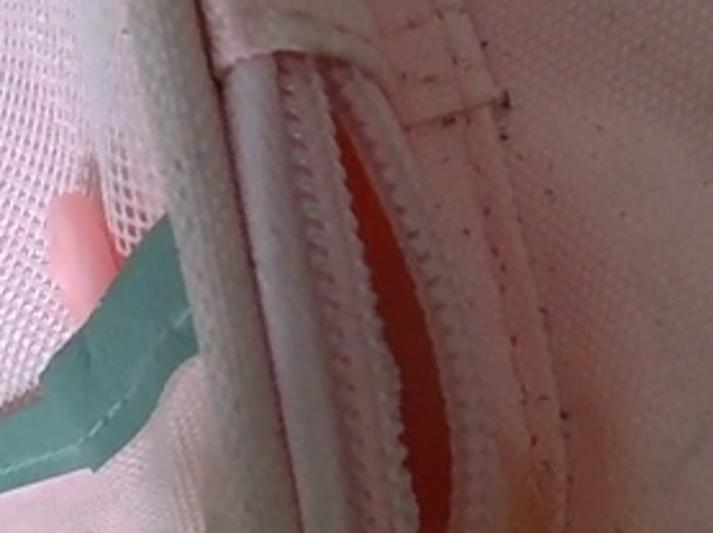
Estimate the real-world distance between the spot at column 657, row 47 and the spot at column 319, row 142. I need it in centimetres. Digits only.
3.1
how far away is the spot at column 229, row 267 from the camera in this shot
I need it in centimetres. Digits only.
6.9
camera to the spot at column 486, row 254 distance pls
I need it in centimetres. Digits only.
8.3
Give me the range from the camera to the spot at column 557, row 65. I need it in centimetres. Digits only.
8.6
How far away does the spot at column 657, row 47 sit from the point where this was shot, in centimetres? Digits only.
8.4
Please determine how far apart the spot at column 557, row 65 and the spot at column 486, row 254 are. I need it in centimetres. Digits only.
1.7
